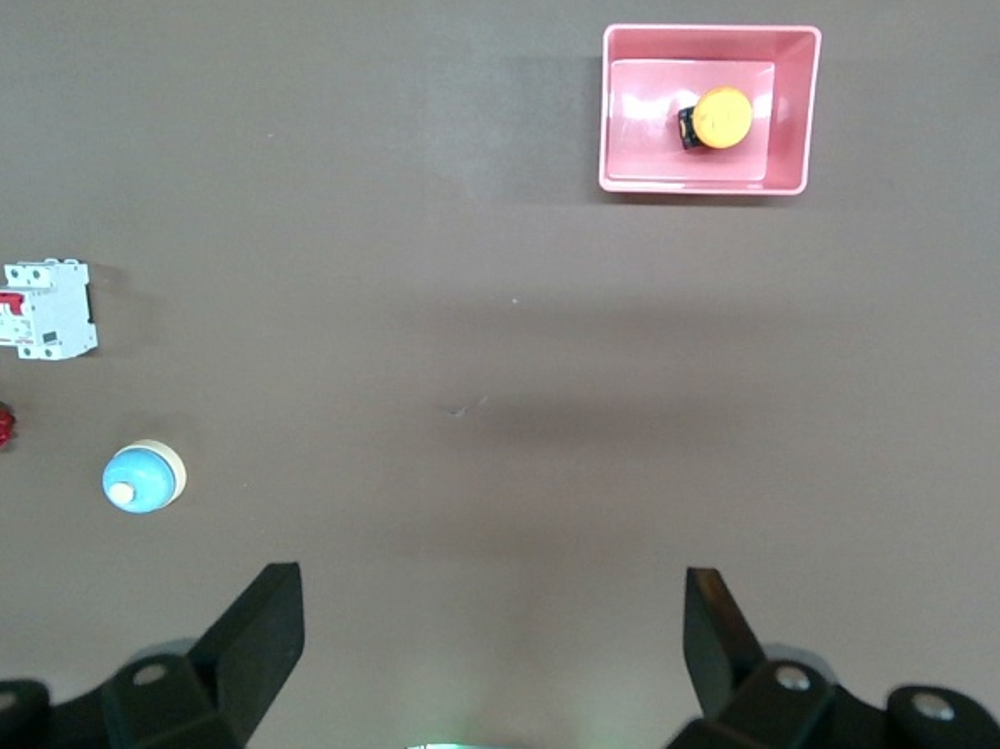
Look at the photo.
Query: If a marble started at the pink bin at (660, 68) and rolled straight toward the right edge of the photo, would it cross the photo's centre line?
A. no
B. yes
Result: A.
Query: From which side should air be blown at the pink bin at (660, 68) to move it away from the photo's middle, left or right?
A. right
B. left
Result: B.
